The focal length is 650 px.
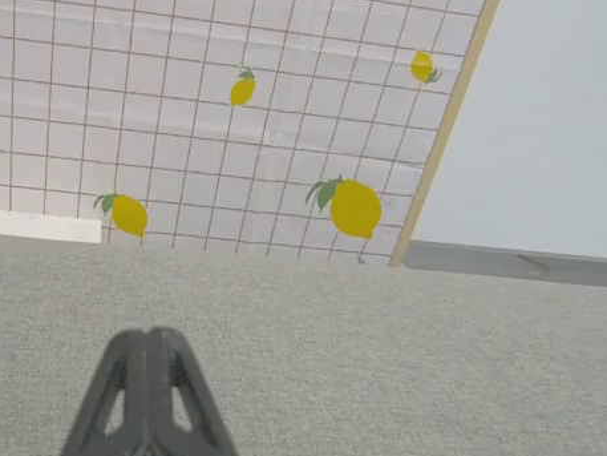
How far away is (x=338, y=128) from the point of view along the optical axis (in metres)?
0.970

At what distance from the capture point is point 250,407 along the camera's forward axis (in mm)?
299

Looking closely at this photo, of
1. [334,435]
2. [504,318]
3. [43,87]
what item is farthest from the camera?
[43,87]

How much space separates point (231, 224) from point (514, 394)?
66.8 cm

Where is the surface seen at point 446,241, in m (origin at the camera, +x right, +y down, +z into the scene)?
(0.257, 0.028, 1.329)

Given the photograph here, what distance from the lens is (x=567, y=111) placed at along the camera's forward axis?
4.161 feet

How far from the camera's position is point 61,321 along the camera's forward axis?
0.325 meters

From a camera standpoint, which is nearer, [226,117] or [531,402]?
[531,402]

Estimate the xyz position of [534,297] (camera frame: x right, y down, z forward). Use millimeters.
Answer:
(158, 51, 512)

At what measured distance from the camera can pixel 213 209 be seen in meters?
0.972

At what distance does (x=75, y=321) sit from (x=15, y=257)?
8.5 cm

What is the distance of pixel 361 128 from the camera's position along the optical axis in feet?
3.214

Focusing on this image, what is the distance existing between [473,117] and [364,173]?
0.994ft

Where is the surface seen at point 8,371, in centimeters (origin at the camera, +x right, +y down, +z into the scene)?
(-13.6, 6.6, 27.9)

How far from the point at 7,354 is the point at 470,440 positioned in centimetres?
22.2

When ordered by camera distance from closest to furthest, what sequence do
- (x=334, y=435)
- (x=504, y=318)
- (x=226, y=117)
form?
(x=334, y=435), (x=504, y=318), (x=226, y=117)

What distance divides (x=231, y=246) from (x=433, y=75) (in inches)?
14.04

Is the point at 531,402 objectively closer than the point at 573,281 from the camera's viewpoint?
Yes

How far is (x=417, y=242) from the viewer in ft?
4.281

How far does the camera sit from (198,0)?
2.755 ft

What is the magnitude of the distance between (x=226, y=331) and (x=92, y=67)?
59.8cm

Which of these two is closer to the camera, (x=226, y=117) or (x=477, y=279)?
(x=477, y=279)

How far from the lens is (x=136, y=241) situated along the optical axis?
952mm
